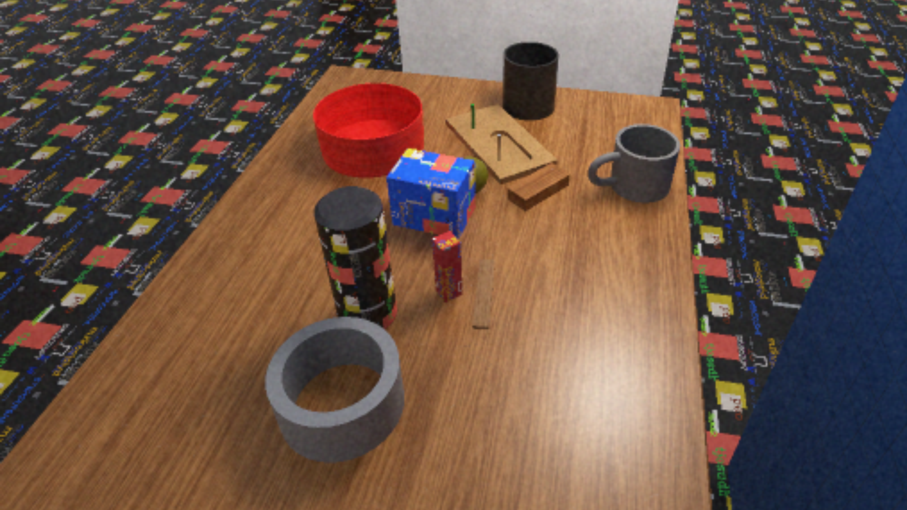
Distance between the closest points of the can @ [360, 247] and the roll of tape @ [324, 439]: 1.5 cm
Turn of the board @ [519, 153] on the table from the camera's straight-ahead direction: 24°
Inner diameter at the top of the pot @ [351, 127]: 12.6 cm
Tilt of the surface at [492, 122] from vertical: 88°
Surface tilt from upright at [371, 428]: 0°
